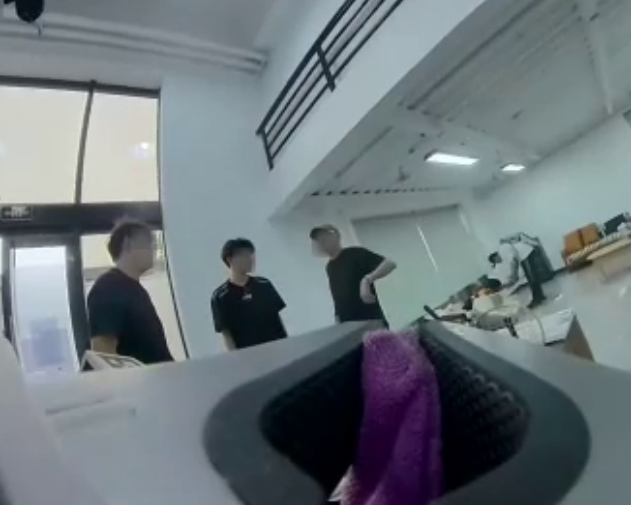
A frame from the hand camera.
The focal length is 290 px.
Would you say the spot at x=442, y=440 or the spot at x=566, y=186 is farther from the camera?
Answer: spot at x=566, y=186
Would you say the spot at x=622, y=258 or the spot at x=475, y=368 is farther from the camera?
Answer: spot at x=622, y=258
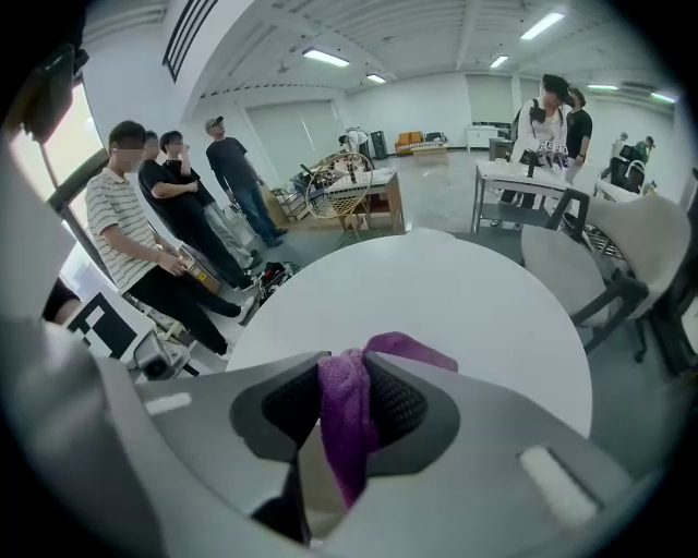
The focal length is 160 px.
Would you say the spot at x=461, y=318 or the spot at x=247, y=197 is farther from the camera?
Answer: spot at x=247, y=197
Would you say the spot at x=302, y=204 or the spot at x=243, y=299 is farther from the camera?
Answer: spot at x=302, y=204
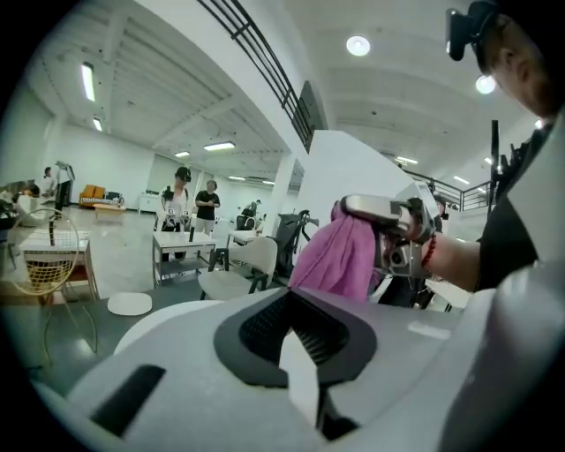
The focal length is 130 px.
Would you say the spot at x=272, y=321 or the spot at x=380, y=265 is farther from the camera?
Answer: spot at x=380, y=265
